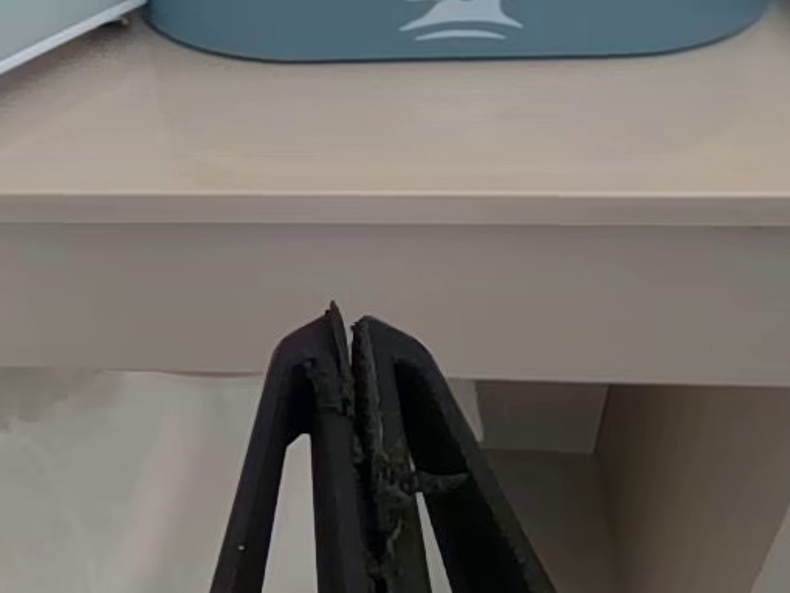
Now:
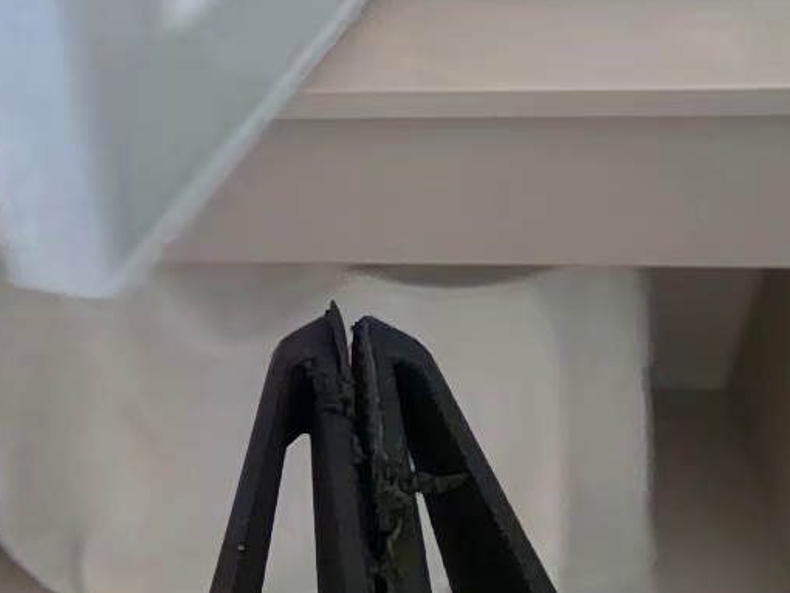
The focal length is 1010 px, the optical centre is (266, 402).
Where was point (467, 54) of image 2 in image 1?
[149, 147]
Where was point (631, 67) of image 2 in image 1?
[324, 166]
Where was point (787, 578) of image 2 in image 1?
out of view
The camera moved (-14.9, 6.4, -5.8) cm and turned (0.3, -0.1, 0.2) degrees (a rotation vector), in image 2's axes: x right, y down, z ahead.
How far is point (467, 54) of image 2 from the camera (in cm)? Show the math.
Match in image 1: (149, 147)
Lens distortion: small
With the camera's turn undone = (149, 147) rotated by (-0.3, 0.1, -0.2) degrees = (150, 153)
Shift in x = 150 − 467 = -317 px
Pixels from centre = 150 − 266 = -116 px
Depth = (focal length × move right − pixels from centre × move ahead) ÷ shift = (1010 × (-14.9) − (-116) × (-5.8)) ÷ (-317) = (-15049 − 672.8) ÷ (-317) = -15721.8 ÷ (-317) = 49.6 cm
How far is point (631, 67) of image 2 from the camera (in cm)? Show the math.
Match in image 1: (324, 166)
Lens distortion: small
With the camera's turn undone = (324, 166) rotated by (-0.3, 0.1, -0.2) degrees = (325, 171)
Shift in x = 325 − 631 = -306 px
Pixels from centre = 325 − 266 = 59 px
Depth = (focal length × move right − pixels from centre × move ahead) ÷ shift = (1010 × (-14.9) − 59 × (-5.8)) ÷ (-306) = (-15049 − (-342.2)) ÷ (-306) = -14706.8 ÷ (-306) = 48.1 cm
